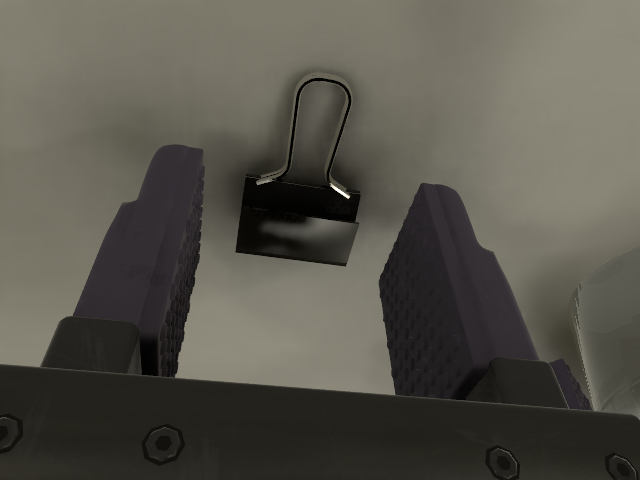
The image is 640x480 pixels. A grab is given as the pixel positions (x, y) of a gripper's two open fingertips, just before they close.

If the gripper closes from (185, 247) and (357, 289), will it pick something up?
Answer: No

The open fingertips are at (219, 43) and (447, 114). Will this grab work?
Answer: No

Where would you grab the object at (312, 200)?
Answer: [[196, 177], [394, 219]]

